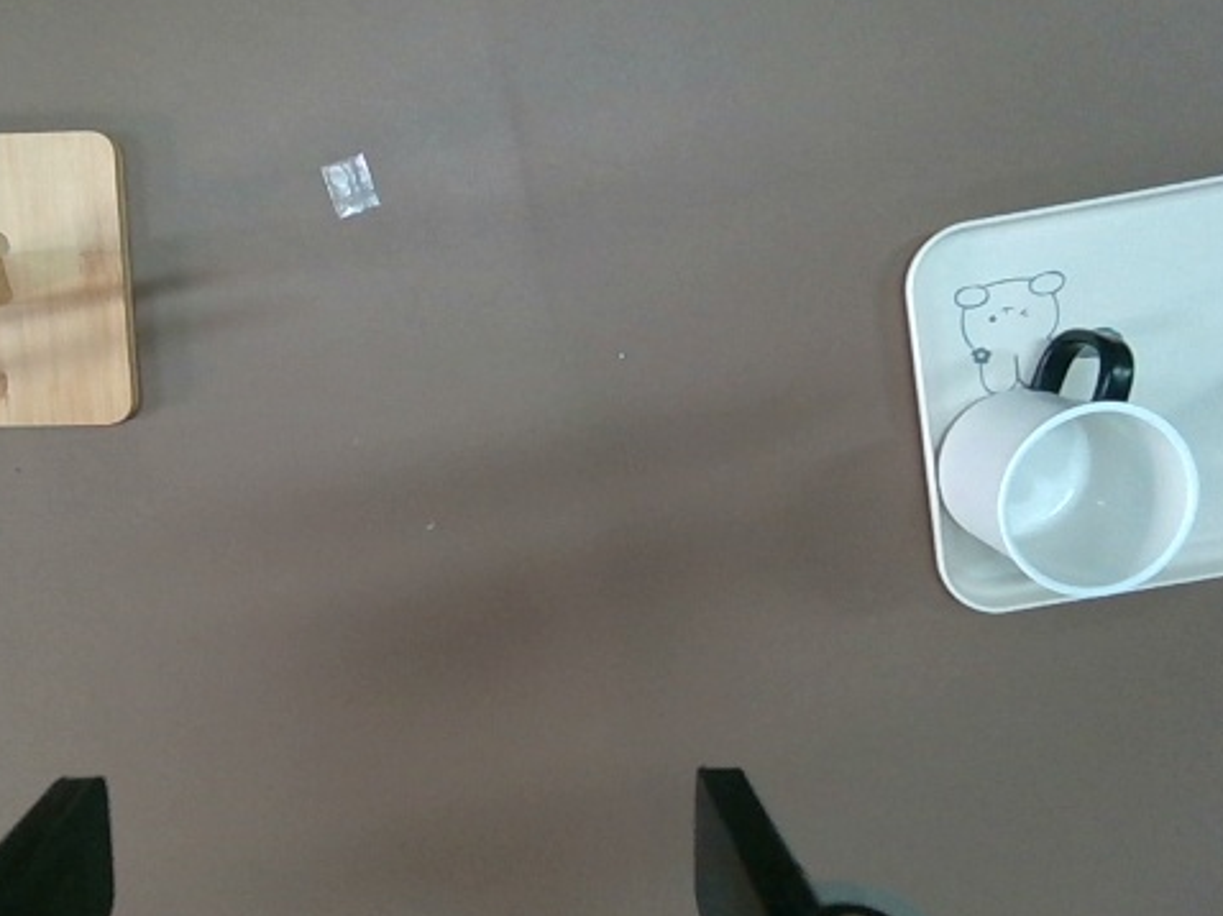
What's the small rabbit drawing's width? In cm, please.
~5.1 cm
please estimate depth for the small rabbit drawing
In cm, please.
~53.8 cm
